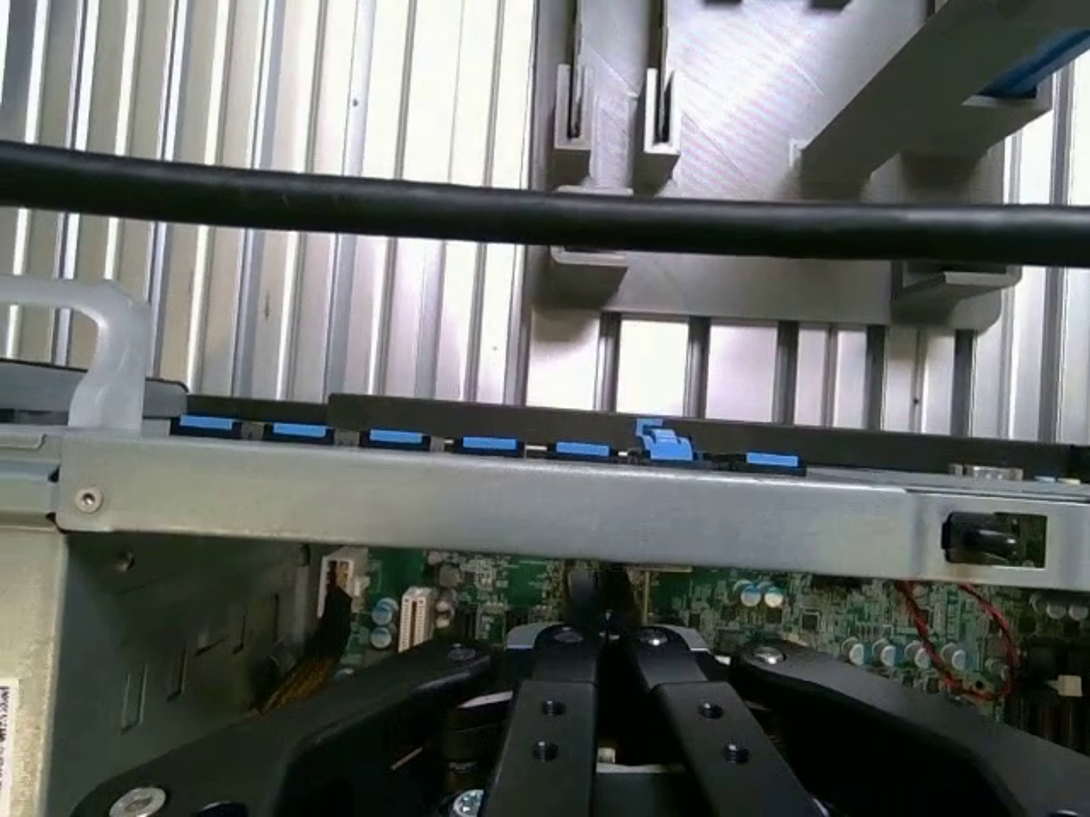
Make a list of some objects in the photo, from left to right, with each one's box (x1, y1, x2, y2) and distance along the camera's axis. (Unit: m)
1. white plastic hook: [0, 276, 152, 434], 0.148 m
2. silver metal bar: [56, 434, 1090, 591], 0.122 m
3. blue plastic clip: [179, 415, 235, 432], 0.142 m
4. blue plastic clip: [272, 422, 329, 439], 0.143 m
5. white connector: [317, 546, 368, 616], 0.248 m
6. green circuit board: [346, 548, 1090, 693], 0.271 m
7. blue plastic clip: [368, 429, 424, 446], 0.143 m
8. white connector: [399, 587, 438, 652], 0.257 m
9. blue plastic clip: [462, 436, 519, 453], 0.142 m
10. blue plastic clip: [555, 441, 611, 458], 0.143 m
11. blue plastic clip: [635, 419, 695, 461], 0.154 m
12. red wire: [894, 582, 1018, 701], 0.269 m

